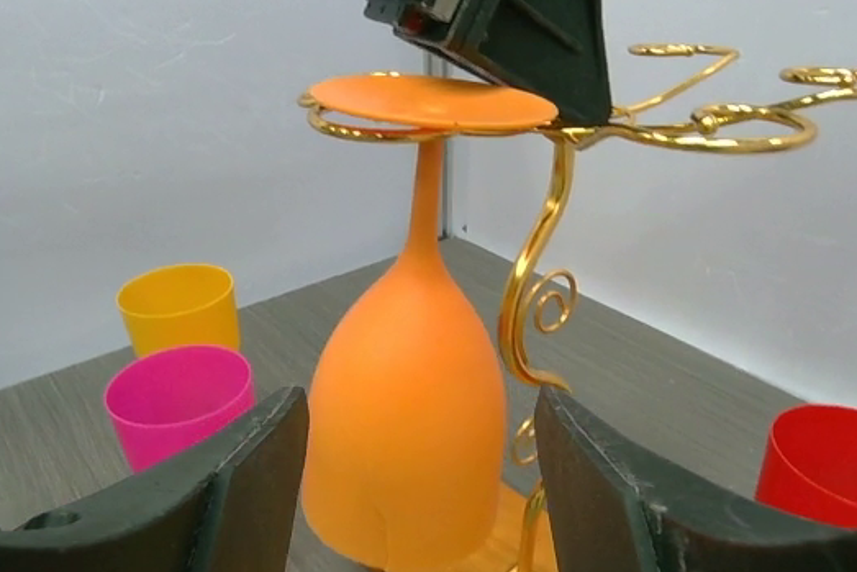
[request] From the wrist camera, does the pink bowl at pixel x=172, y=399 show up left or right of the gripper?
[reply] left
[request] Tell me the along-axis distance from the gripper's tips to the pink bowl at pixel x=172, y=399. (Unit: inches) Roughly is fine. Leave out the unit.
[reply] 6
